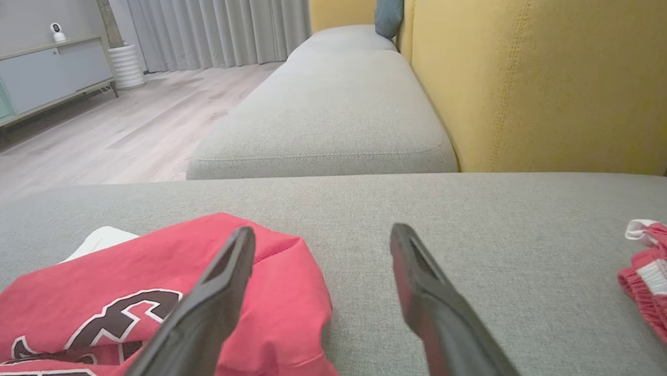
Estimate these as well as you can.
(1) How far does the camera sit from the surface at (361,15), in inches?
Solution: 103.8 inches
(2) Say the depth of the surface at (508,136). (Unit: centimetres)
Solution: 55.6 centimetres
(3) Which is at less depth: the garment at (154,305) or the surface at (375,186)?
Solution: the garment at (154,305)
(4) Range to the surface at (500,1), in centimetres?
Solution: 51.9 centimetres
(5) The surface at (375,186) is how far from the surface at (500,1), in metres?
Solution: 0.345 metres
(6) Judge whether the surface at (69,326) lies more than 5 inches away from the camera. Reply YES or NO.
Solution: YES
